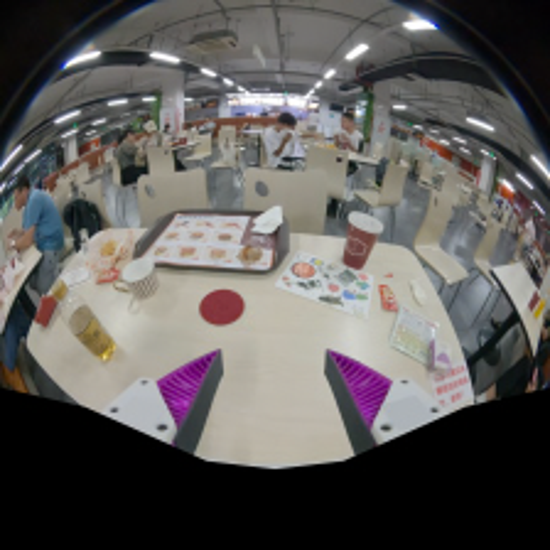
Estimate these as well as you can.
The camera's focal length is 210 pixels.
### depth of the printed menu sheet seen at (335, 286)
18.8 inches

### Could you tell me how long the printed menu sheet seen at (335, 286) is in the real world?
8.0 inches

